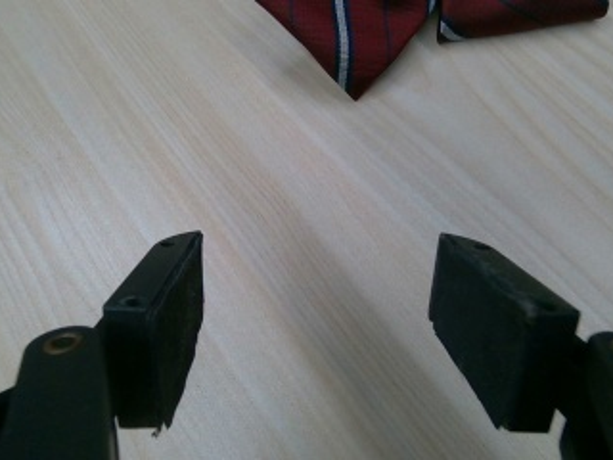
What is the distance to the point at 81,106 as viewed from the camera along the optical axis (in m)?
0.19

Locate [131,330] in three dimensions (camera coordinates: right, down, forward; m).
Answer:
(-0.028, 0.016, 0.064)

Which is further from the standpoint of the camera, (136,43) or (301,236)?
(136,43)

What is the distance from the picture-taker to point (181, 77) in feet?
0.61

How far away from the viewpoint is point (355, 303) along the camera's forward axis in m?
0.16

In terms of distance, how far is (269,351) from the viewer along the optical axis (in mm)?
157

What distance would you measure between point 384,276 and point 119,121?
0.14 meters

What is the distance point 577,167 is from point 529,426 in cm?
12.7

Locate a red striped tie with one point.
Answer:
(361, 29)

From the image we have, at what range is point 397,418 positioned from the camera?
0.489 feet

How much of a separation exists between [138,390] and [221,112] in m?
0.14

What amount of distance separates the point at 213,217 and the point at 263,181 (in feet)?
0.08

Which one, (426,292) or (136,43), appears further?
(136,43)

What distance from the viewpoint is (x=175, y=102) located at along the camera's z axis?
0.604 feet

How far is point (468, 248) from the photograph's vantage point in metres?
0.09

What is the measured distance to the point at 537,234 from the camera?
0.531 feet

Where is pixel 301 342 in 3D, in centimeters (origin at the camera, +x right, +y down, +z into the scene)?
(-0.2, 4.2, 15.7)
